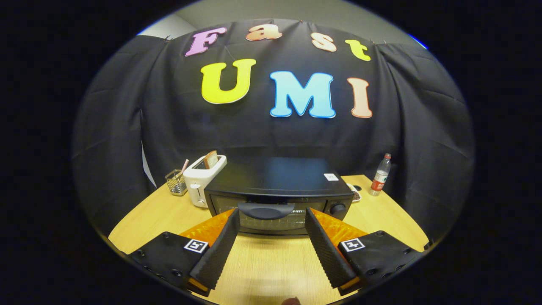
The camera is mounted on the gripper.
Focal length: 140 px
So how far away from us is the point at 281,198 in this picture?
It's about 0.252 metres away.
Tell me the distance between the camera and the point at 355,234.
Roughly 0.080 metres.
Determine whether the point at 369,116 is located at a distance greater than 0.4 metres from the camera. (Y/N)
Y.
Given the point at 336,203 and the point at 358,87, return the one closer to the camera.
The point at 336,203 is in front.
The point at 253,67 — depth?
Its depth is about 0.615 metres.
